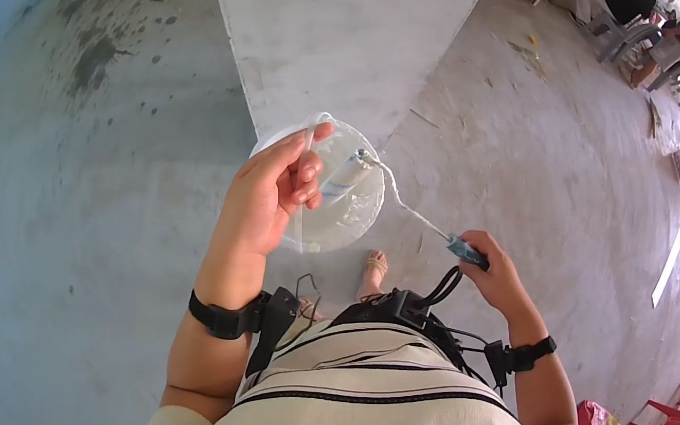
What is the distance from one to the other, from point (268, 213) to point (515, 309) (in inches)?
13.78

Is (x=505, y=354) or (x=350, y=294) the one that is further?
(x=350, y=294)

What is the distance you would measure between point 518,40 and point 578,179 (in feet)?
3.618

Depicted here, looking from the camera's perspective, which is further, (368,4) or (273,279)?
(273,279)

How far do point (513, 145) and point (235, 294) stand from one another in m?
1.834

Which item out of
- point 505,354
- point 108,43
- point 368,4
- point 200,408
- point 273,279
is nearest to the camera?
point 200,408

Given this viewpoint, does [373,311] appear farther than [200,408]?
Yes

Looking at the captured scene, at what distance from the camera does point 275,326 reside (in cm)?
28.9

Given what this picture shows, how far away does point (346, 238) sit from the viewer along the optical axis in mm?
412

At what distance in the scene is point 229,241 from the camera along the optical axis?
10.04 inches

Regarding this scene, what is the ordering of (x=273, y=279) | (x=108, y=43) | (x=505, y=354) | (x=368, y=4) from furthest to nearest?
1. (x=108, y=43)
2. (x=273, y=279)
3. (x=368, y=4)
4. (x=505, y=354)

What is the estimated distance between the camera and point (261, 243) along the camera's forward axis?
0.276 metres

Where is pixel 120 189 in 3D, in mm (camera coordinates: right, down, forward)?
(-1130, -132, 1352)

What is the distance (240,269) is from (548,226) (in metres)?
1.871

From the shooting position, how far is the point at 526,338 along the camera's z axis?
360mm

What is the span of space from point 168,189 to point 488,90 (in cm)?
192.2

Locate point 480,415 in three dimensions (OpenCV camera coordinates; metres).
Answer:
(0.117, 0.159, 0.197)

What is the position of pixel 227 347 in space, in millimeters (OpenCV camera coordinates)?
(-110, 134, 280)

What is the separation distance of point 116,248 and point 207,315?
1477mm

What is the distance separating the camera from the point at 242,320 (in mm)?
282

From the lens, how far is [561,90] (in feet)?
6.066

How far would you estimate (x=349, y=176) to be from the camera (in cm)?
37.5

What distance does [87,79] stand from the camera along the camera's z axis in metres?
1.378
